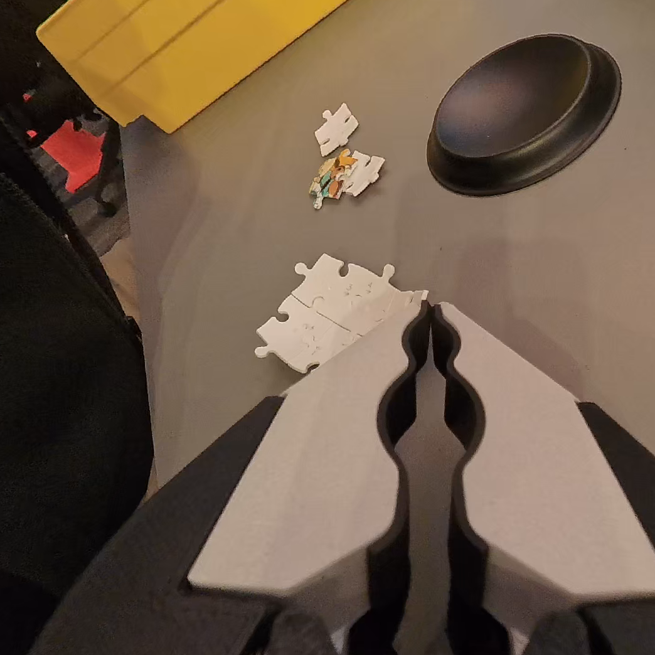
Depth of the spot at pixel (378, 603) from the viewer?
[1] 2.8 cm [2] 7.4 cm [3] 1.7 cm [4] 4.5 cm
2
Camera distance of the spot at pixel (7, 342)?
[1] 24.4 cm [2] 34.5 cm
1
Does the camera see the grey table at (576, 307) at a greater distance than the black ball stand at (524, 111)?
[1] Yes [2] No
2
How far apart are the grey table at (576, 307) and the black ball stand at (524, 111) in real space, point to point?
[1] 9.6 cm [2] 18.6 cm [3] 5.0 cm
1
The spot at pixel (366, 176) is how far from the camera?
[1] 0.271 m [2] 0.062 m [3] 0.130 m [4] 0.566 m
1
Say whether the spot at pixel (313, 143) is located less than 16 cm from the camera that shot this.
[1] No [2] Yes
1
